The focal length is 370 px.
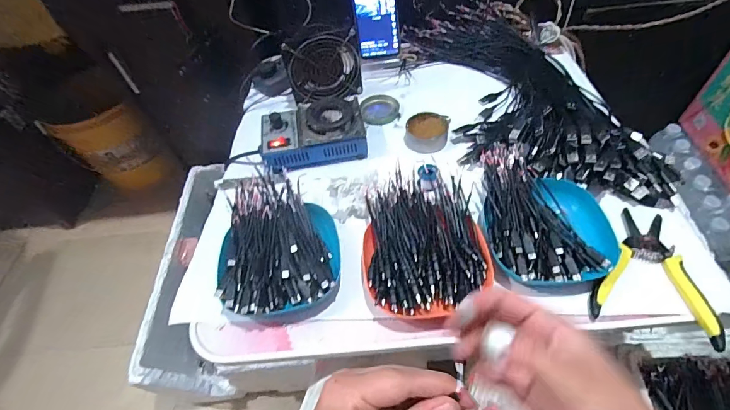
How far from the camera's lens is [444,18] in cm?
69.6

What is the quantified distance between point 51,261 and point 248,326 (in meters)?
0.953

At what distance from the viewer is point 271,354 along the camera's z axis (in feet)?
1.274

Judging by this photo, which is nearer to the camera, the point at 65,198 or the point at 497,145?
the point at 497,145

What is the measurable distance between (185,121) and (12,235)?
733 millimetres

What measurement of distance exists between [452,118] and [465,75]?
4.80 inches

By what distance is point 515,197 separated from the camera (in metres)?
0.436

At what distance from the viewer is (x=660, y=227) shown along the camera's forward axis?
43.3 centimetres

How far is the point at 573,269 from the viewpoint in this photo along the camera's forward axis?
15.20 inches

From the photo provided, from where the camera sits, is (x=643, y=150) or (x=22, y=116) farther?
(x=22, y=116)

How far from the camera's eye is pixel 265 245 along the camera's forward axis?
1.428 feet

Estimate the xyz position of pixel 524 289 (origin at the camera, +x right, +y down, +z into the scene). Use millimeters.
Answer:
(178, 94, 406)

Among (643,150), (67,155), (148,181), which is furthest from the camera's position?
(148,181)

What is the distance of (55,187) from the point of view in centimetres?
120.7

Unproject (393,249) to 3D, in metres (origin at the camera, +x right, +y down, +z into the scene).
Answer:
(0.033, 0.050, 0.414)

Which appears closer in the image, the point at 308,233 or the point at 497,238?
the point at 497,238

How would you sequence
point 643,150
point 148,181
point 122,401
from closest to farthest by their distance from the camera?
point 643,150 < point 122,401 < point 148,181

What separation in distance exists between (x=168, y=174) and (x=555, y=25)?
4.084 feet

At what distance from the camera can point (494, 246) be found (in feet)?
1.345

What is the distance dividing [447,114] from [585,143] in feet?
0.704

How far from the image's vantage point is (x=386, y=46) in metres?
0.668

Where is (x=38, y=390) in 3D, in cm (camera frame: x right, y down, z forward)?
(-70.2, 40.1, 84.6)

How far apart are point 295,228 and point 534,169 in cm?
30.9
